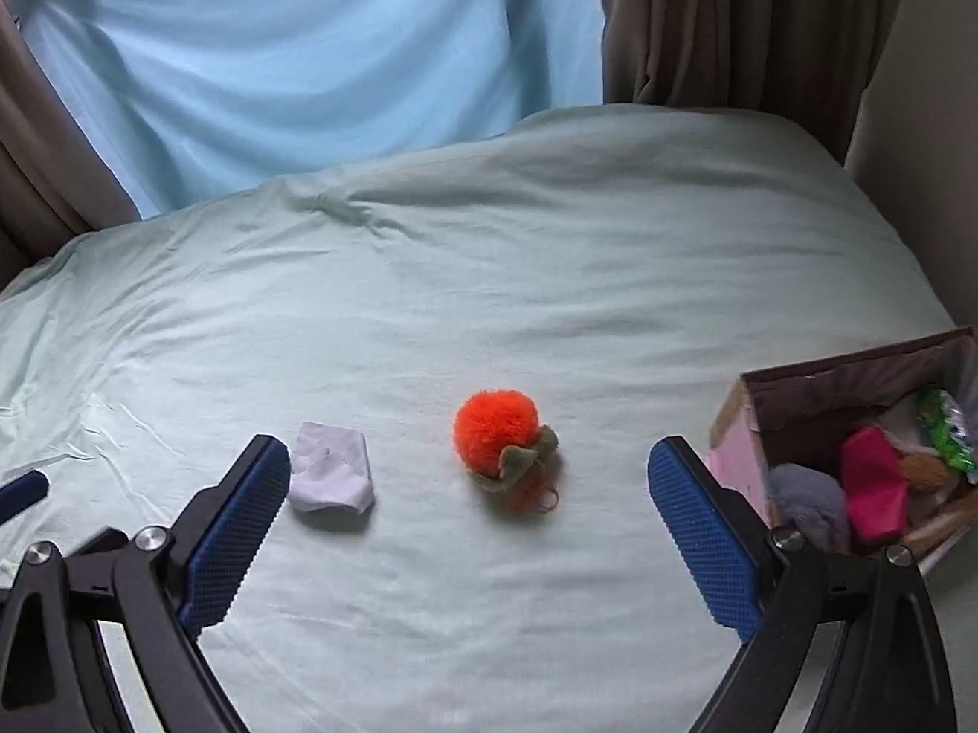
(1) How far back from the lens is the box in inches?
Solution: 12.0
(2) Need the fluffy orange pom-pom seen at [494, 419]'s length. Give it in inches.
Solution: 2.8
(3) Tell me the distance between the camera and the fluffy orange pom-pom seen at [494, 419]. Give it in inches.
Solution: 13.4
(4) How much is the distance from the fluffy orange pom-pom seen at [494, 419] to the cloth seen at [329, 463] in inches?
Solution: 6.5
